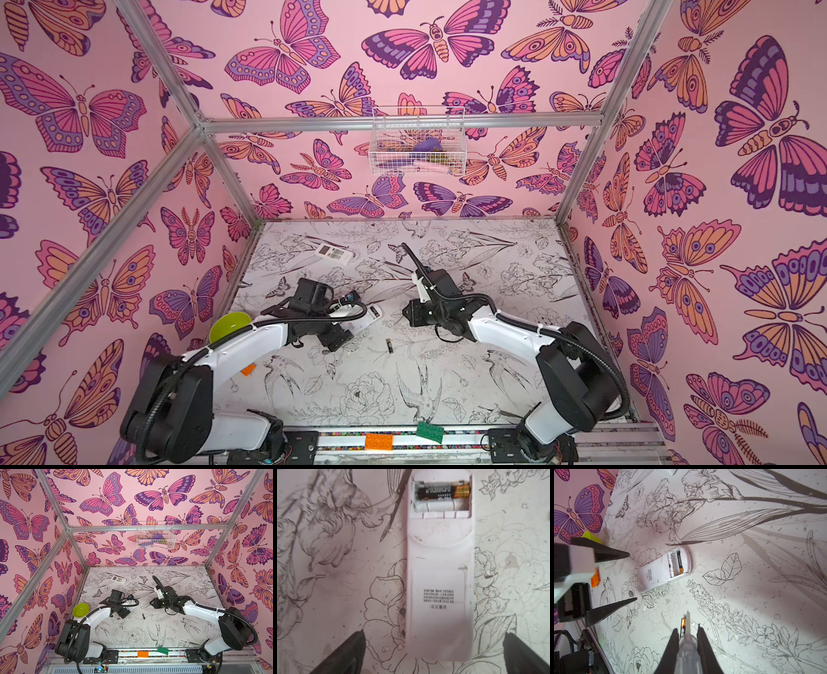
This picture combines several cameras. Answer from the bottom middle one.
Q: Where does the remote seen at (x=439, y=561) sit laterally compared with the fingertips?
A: 0.7 cm right
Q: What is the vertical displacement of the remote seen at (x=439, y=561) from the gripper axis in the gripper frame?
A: 2.5 cm up
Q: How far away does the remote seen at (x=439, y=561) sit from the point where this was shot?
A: 12.7 cm
